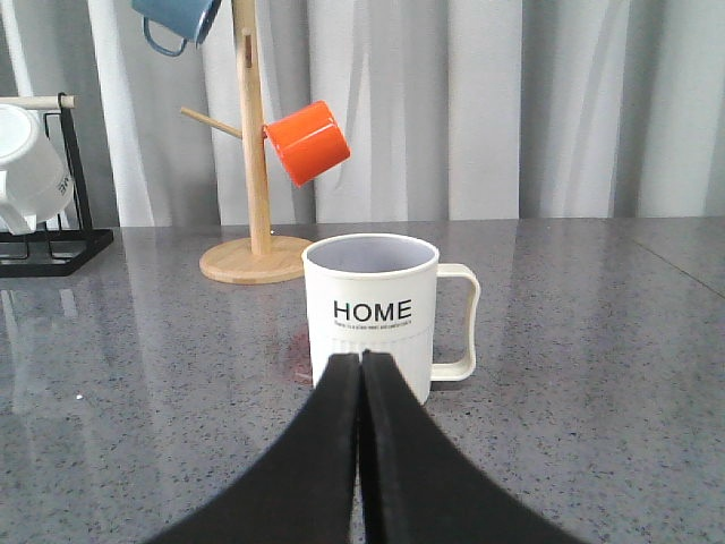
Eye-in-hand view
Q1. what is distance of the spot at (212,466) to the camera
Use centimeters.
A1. I'd estimate 30.0 cm.

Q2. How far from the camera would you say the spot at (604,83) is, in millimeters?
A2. Its depth is about 695 mm.

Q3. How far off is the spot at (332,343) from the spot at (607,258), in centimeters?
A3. I'd say 40.0 cm.

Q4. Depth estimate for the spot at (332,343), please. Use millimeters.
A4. 317 mm, roughly.

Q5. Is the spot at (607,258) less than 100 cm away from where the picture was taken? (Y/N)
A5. Y.

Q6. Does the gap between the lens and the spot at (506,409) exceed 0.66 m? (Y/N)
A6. N.

